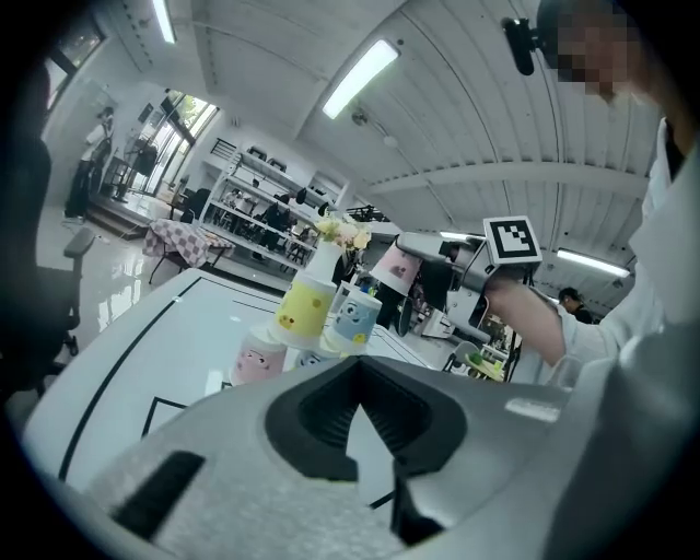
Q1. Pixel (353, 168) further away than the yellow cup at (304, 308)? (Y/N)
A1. Y

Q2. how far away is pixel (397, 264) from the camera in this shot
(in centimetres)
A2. Its depth is about 24.5 centimetres.

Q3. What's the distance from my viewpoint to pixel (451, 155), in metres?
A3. Somewhere near 1.751 metres.

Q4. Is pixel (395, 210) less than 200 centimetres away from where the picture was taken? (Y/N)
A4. N

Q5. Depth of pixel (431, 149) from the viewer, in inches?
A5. Roughly 71.7 inches.

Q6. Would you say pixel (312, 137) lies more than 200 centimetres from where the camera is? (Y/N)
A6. Y

